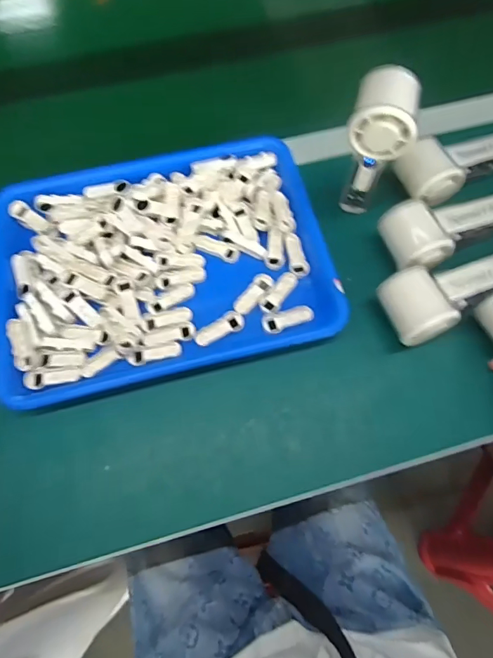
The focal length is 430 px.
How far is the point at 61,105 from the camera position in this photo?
26.59 inches

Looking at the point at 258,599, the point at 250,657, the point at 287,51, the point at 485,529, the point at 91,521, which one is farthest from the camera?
the point at 485,529

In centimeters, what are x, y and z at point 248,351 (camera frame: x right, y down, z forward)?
(0.2, 2.0, 43.0)

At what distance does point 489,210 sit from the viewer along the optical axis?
17.69 inches

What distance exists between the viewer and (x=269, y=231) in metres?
0.463

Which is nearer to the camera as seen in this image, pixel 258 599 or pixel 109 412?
pixel 109 412

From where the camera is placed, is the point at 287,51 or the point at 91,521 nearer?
the point at 91,521

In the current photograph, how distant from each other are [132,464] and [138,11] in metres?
0.708

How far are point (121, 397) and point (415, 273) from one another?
306 millimetres

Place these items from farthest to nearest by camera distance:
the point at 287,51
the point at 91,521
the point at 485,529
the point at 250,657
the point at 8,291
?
the point at 485,529 > the point at 287,51 > the point at 250,657 > the point at 8,291 > the point at 91,521

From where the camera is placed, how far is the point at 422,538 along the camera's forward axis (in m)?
1.030

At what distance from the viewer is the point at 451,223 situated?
1.436ft

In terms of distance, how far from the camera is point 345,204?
48.3 cm

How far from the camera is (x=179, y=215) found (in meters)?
0.460

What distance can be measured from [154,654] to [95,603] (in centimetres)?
20.3

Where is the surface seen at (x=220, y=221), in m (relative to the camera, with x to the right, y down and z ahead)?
(-0.029, -0.120, 0.468)

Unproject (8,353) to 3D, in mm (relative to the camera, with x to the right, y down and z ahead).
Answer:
(-226, 21, 413)

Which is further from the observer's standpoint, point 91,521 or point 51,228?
point 51,228

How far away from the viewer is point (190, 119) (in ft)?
2.328

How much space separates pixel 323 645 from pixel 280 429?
25.5 cm

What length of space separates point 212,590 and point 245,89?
0.719 m

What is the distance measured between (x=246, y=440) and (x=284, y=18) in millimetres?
637

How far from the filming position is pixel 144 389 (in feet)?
1.415
